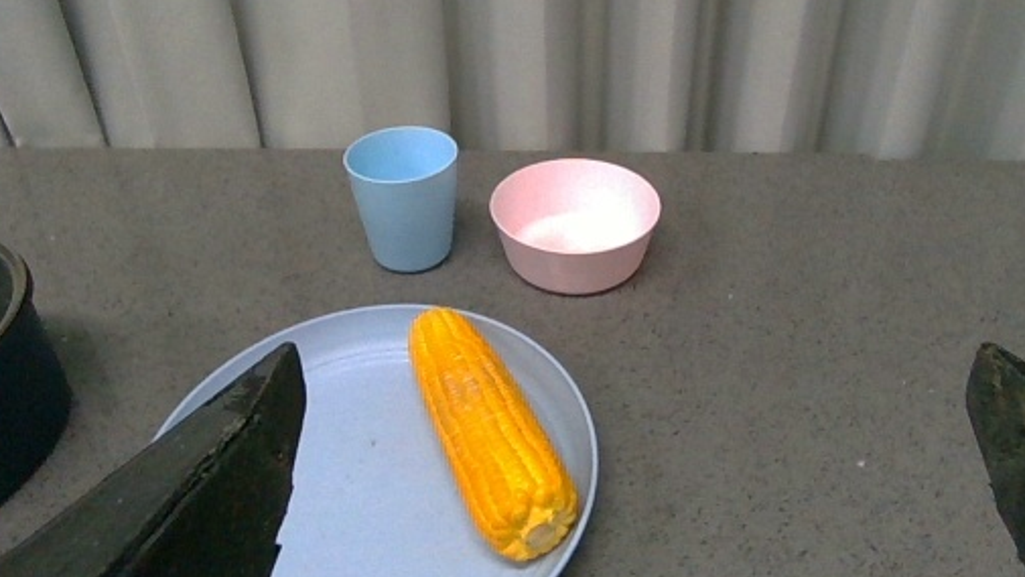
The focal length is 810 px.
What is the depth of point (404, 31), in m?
0.68
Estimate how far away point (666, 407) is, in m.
0.47
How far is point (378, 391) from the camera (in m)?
0.47
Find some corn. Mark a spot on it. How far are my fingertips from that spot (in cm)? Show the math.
Where the fingertips would meet: at (618, 364), depth ≈ 10.0 cm
Corn: at (490, 427), depth ≈ 38.7 cm
Forward = object depth - fingertip depth = 38.7 - 10.0 = 28.7 cm
Right of the fingertips ≈ -3.9 cm
Down from the fingertips ≈ 9.5 cm
Straight-line distance = √(forward² + right² + down²) = √(28.7² + (-3.9)² + 9.5²) = 30.5 cm
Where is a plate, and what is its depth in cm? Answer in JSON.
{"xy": [362, 496], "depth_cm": 40.8}
